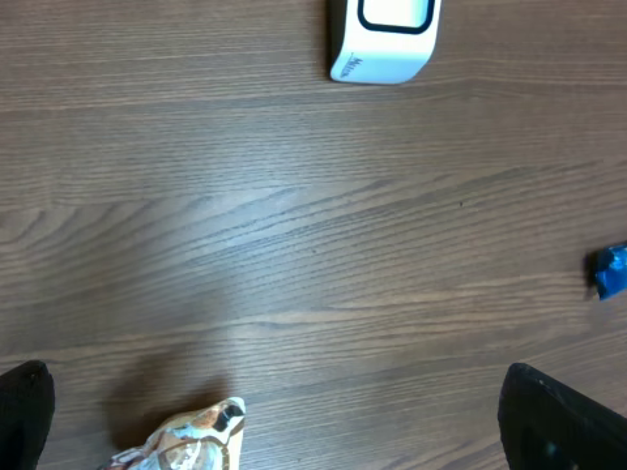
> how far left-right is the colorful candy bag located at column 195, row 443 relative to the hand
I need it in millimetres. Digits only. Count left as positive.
+61
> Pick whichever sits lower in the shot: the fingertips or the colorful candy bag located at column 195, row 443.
the colorful candy bag located at column 195, row 443
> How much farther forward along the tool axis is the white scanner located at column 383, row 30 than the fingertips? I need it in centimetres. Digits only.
34.9
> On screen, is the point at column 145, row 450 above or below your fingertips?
below
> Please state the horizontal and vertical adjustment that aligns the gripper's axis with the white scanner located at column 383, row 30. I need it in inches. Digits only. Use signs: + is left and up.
-3.9, +2.8
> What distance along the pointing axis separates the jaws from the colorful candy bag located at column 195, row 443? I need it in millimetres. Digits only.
162
